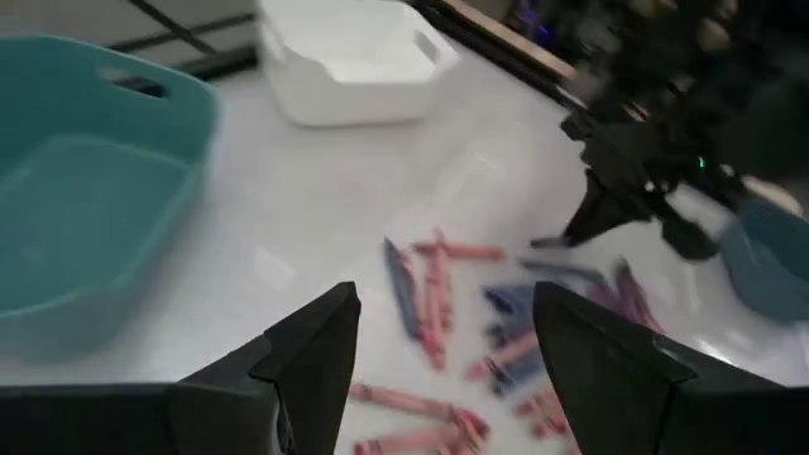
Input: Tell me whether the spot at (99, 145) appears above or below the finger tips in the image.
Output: Above.
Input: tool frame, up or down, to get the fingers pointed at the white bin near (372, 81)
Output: Up.
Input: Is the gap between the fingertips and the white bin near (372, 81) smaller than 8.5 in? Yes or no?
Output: No.
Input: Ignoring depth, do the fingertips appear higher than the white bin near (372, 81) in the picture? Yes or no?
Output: No.
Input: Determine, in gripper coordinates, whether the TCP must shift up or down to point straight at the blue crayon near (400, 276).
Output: Down.
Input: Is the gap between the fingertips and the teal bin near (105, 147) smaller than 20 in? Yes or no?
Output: Yes.
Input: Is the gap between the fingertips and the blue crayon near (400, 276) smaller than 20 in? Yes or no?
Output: Yes.
